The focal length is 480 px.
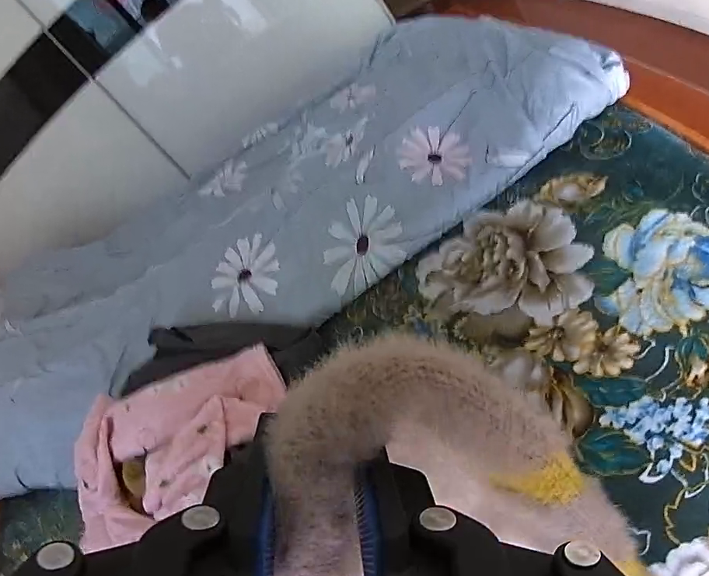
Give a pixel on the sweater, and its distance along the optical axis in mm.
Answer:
(420,399), 105 mm

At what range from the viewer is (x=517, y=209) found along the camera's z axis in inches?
29.61

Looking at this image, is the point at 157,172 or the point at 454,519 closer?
the point at 454,519

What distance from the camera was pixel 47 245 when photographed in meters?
1.77

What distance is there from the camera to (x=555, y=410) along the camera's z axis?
0.53 meters

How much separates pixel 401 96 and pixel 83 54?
1.24 meters

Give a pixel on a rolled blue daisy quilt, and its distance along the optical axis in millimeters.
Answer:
(303, 235), 921 millimeters

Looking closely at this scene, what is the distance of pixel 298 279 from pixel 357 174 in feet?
0.82

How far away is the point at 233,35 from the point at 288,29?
0.21m

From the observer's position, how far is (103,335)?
3.587 feet

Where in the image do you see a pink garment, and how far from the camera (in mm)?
[179, 438], 682 mm

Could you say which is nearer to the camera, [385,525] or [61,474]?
[385,525]

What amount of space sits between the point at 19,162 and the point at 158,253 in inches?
36.35

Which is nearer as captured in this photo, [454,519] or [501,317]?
[454,519]

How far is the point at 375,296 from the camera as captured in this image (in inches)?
32.13

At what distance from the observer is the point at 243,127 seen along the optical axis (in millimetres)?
1779

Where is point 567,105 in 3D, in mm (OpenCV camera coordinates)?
(375, -316, 734)

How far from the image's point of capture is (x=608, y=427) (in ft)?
1.56

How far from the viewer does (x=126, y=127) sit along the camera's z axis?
5.379 feet

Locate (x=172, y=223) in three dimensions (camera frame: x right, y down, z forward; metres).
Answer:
(-0.559, -0.202, 1.395)
